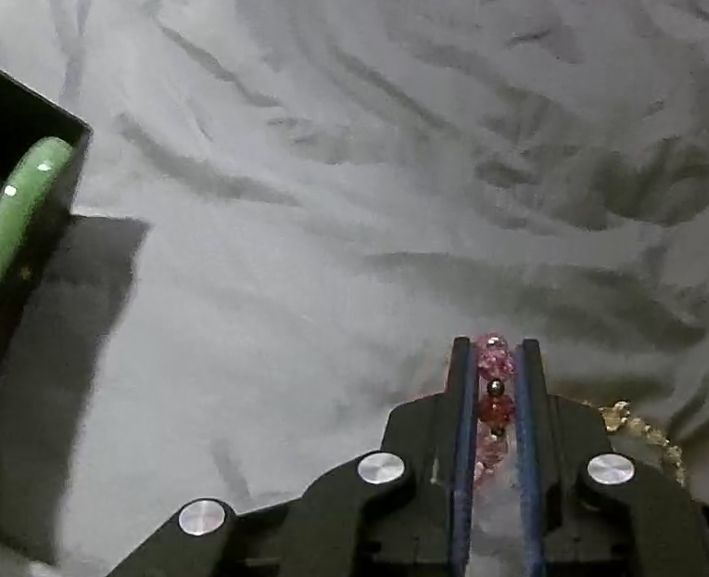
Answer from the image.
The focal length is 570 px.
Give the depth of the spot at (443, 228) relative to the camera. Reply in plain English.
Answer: The depth is 25.3 cm.
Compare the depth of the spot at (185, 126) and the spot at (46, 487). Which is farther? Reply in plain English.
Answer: Looks like the spot at (185, 126).
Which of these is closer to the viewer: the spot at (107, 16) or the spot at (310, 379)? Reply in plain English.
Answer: The spot at (310, 379) is nearer the lens.
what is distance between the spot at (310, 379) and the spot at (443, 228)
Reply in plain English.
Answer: Looks like 9.1 cm.
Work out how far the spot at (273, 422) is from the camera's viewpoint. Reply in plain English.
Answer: The spot at (273, 422) sits about 20.6 cm away.
